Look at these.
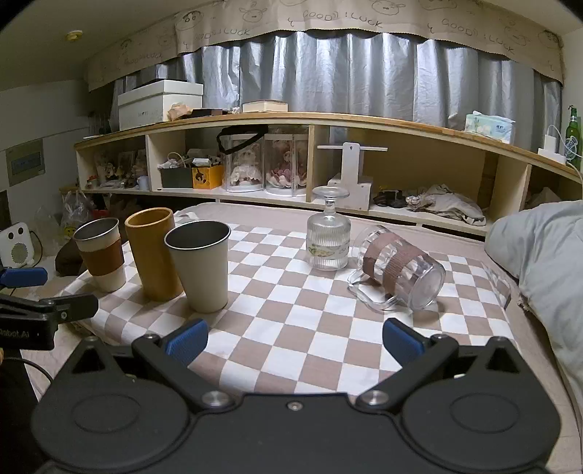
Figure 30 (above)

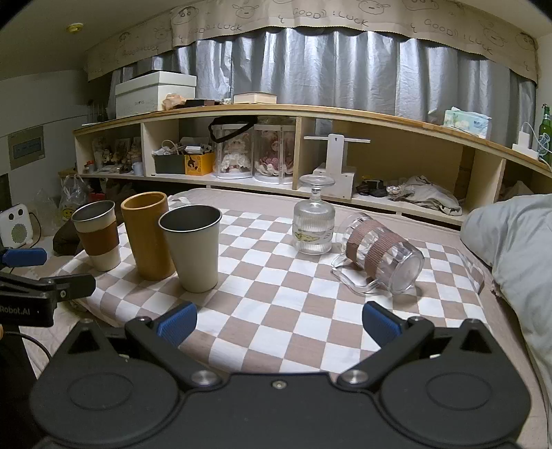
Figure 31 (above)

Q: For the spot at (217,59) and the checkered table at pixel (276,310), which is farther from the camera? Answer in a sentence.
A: Between the spot at (217,59) and the checkered table at pixel (276,310), the one lying at greater depth is the spot at (217,59).
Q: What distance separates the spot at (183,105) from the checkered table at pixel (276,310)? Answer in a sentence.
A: The spot at (183,105) and the checkered table at pixel (276,310) are 0.920 metres apart.
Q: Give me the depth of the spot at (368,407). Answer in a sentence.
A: The spot at (368,407) is at a depth of 0.045 metres.
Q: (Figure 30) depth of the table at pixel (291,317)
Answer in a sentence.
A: The table at pixel (291,317) lies at roughly 0.338 metres from the camera.
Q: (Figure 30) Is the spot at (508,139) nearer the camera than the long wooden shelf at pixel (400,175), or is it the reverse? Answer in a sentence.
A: Between the spot at (508,139) and the long wooden shelf at pixel (400,175), the one more in the foreground is the spot at (508,139).
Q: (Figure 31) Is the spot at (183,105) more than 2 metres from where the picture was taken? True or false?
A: false
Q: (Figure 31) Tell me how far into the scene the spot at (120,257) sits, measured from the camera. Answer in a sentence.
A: The distance between the lens and the spot at (120,257) is 0.393 metres.
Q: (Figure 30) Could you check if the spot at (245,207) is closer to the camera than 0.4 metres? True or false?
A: false
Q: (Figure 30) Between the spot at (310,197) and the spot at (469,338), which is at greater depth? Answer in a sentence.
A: Seen from the camera, of the spot at (310,197) and the spot at (469,338) the further one is the spot at (310,197).
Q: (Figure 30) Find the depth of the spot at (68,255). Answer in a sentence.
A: The photo places the spot at (68,255) at a depth of 0.806 metres.
